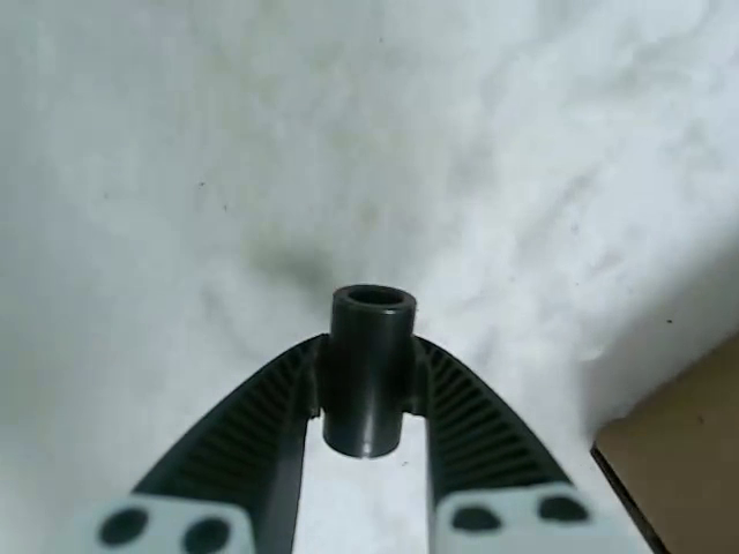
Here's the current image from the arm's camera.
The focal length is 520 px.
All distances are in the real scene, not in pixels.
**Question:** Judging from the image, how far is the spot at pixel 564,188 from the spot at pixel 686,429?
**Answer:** The distance is about 7.0 centimeters.

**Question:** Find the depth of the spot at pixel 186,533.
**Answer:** Maybe 7.1 centimeters.

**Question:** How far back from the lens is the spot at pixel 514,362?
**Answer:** 14.4 centimeters.

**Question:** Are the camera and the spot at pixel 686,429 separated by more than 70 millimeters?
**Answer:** Yes.

